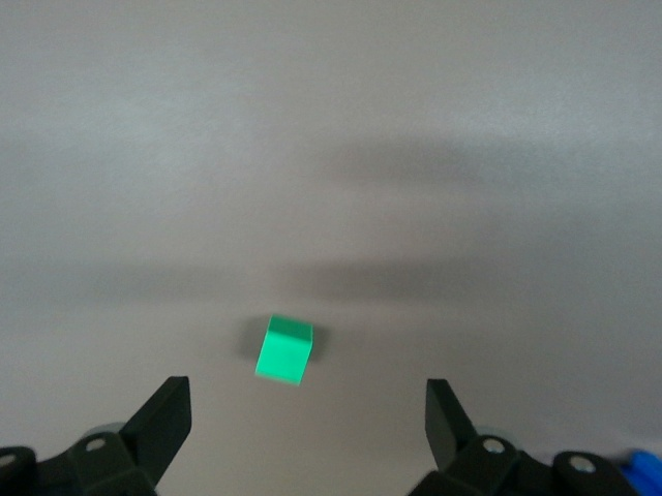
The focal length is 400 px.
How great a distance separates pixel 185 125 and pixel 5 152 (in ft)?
0.427

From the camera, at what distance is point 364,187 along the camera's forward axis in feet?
0.981

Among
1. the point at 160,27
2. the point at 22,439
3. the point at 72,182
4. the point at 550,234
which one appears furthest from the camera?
the point at 22,439

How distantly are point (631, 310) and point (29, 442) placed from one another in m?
0.519

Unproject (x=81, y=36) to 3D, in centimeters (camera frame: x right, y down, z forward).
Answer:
(-17.1, -14.6, 26.9)

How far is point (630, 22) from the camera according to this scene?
279 mm

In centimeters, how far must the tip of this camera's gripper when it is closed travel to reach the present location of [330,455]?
22.1

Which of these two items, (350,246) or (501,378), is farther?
(501,378)

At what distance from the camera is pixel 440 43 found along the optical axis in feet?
0.914

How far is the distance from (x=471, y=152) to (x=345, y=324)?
0.164 metres

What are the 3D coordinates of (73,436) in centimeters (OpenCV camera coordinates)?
(-22.2, 15.8, 33.9)

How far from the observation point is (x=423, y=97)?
11.26 inches

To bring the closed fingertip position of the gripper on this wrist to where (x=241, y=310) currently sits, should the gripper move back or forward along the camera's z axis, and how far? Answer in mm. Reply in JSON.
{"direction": "forward", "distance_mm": 155}

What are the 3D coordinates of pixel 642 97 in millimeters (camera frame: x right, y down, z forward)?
(226, -114, 291)

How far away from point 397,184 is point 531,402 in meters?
0.226

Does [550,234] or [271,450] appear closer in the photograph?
[550,234]

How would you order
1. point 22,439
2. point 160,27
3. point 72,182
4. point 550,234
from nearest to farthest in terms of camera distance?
point 160,27 < point 72,182 < point 550,234 < point 22,439

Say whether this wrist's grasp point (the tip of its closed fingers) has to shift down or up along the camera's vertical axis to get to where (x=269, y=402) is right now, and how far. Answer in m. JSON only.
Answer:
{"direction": "down", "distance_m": 0.065}

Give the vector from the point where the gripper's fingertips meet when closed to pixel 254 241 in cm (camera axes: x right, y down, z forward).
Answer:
(-5.0, -7.1, 14.2)

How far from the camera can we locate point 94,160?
0.942 ft

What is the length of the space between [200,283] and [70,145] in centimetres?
13.4

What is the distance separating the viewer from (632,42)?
282mm

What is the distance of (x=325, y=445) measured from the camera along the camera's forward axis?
0.350 metres

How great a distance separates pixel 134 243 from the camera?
302 millimetres

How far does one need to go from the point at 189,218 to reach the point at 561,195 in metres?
0.283

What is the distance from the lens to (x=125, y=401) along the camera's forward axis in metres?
0.333

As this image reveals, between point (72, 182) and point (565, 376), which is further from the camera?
point (565, 376)
